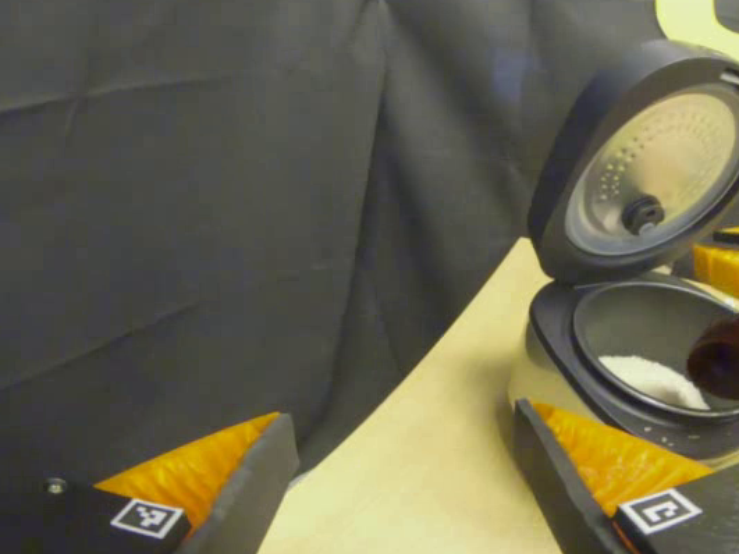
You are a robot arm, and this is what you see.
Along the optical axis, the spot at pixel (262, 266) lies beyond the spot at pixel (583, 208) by 42.6 cm.
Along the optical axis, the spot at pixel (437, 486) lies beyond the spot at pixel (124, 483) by 29.8 cm.
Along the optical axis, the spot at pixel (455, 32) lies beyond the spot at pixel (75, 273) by 20.8 cm.
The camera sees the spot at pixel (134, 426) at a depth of 69.0 cm.
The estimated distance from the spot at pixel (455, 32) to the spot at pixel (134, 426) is 106.2 cm.
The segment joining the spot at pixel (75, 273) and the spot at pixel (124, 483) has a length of 57.5 cm.
